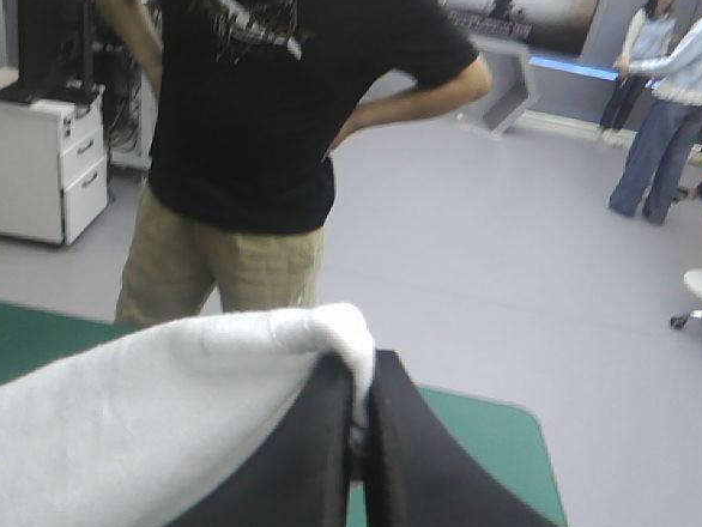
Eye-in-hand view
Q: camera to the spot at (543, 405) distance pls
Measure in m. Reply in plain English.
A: 2.05 meters from the camera.
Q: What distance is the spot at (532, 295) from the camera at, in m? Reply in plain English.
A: It's roughly 2.71 meters from the lens.
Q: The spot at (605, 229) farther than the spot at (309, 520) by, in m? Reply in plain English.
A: I'd say 3.52 meters.
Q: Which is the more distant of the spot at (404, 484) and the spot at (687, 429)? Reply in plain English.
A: The more distant is the spot at (687, 429).
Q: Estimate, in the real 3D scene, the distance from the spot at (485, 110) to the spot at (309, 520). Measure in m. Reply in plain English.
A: That's roughly 5.37 meters.
